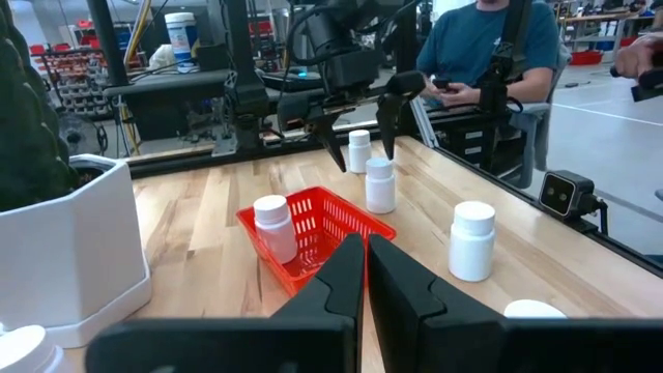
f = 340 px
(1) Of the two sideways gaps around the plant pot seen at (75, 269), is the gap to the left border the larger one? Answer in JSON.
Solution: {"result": "no"}
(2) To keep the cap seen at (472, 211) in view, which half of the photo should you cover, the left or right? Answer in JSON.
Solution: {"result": "left"}
